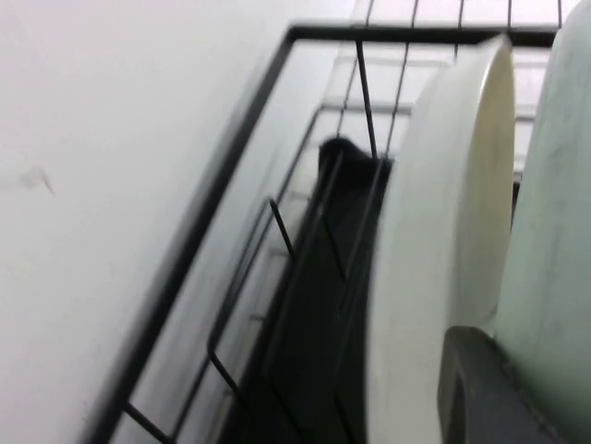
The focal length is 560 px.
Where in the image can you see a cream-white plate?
(434,232)

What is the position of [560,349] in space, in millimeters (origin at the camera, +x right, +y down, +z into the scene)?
(44, 21, 96)

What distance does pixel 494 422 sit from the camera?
0.08m

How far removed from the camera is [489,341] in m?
0.11

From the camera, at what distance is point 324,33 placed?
0.32 metres

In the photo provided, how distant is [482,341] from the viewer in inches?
4.15

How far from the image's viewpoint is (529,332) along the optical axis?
10.0 centimetres

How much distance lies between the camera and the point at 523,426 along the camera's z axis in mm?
77

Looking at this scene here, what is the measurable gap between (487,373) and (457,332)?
1.8 centimetres

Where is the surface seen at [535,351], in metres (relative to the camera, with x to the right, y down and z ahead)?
(0.042, 0.022, 0.099)

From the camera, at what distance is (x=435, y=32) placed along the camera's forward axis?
0.31 meters

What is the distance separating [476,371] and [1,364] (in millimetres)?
169

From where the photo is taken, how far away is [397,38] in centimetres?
31.4

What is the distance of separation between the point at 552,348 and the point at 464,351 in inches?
0.57
